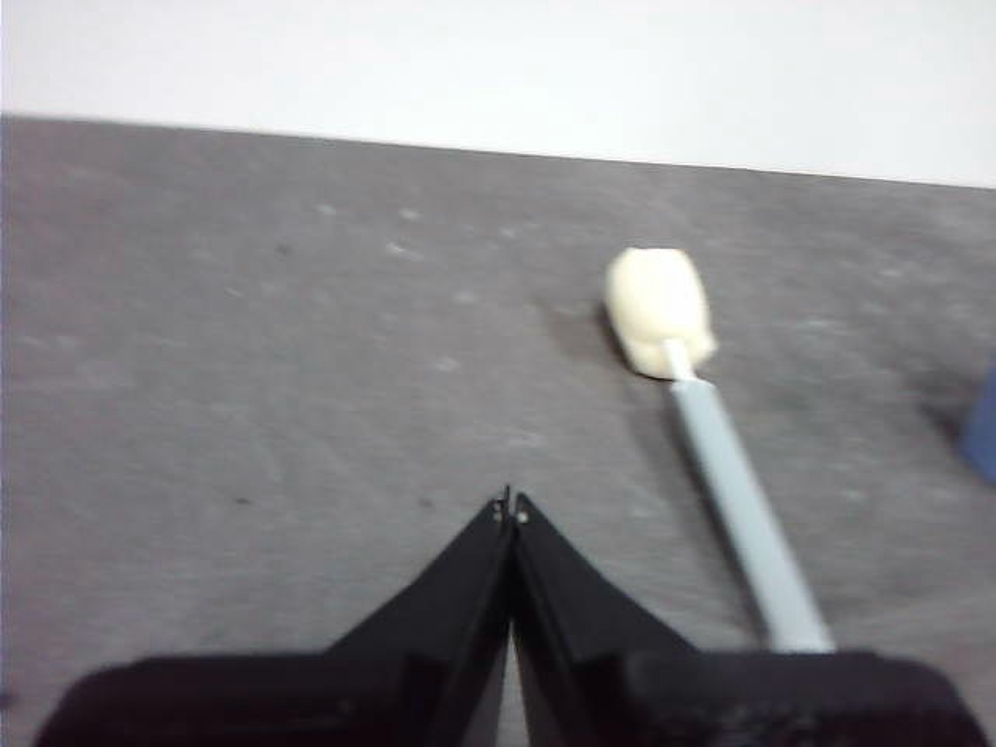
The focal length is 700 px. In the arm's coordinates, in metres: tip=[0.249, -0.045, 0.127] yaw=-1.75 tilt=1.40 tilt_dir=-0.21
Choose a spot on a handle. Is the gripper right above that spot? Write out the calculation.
Handle: at (797, 629)
Spot straight below the gripper: below the image
Gap right in the image ~ 0.121 m
Gap up in the image ~ 0.072 m
Image right, in the arm's axes = (cos(yaw), sin(yaw)) = (cos(-1.75), sin(-1.75)) = (-0.178, -0.984)
Image up, in the arm's axes = (-sin(yaw), cos(yaw)) = (0.984, -0.178)
Move = gap right * image right + gap up * image up = 0.121 * (-0.178, -0.984) + 0.072 * (0.984, -0.178) = (0.049, -0.132) m
Goal = tip + move = (0.249, -0.045) + (0.049, -0.132) = (0.298, -0.177) m
Length of the move = sqrt(0.049**2 + (-0.132)**2) = 0.141 m
Lined up (within 0.02 m)? 0.141 >= 0.02, so no
